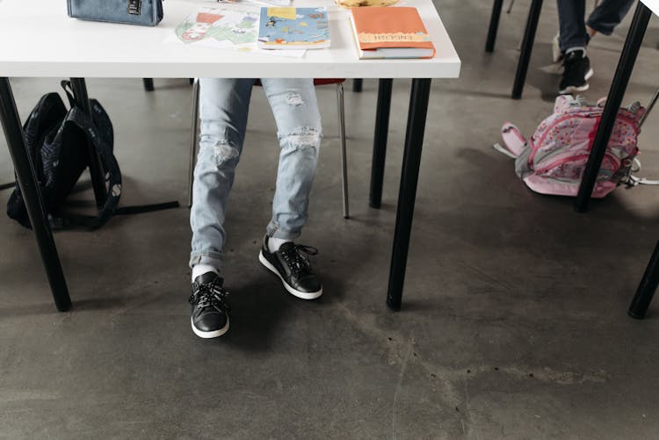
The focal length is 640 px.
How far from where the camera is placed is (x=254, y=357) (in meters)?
1.49

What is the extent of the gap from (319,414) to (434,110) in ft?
5.18

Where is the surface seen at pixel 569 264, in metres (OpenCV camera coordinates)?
(0.68, 0.13, 1.83)

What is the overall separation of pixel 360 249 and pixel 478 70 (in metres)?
1.48

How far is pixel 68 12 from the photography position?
4.18ft

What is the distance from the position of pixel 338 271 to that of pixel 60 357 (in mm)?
729

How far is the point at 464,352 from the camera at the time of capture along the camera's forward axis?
1.53 meters

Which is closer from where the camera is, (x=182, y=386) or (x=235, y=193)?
(x=182, y=386)

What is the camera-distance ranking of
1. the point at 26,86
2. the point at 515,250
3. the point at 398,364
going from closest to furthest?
the point at 398,364, the point at 515,250, the point at 26,86

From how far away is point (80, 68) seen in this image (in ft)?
3.82

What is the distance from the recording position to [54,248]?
1.52m

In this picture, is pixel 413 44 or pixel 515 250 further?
pixel 515 250

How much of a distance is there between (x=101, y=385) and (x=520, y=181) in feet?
4.86

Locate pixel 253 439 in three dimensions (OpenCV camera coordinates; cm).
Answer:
(-15, 45, 131)

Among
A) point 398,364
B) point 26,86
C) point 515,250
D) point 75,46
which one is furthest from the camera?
point 26,86

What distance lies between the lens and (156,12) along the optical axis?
1.27 m

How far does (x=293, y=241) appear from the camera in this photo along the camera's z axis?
173 centimetres

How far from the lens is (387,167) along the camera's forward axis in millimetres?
2229

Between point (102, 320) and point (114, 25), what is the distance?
0.71 m

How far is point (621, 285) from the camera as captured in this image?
1.75 meters

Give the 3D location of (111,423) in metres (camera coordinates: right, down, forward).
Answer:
(-0.45, 0.42, 1.33)

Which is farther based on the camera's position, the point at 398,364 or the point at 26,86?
the point at 26,86

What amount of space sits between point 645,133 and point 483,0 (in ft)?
5.41
